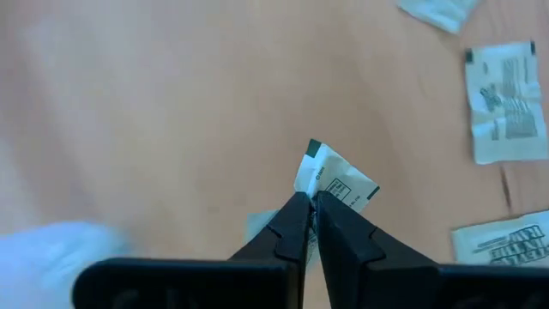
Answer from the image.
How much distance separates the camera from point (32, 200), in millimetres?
195 millimetres
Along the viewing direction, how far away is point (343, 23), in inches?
6.2 inches
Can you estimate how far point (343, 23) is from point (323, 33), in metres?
0.012 metres
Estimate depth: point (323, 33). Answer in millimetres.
159 millimetres
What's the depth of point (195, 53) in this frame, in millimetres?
170 millimetres
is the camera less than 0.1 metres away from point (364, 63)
no
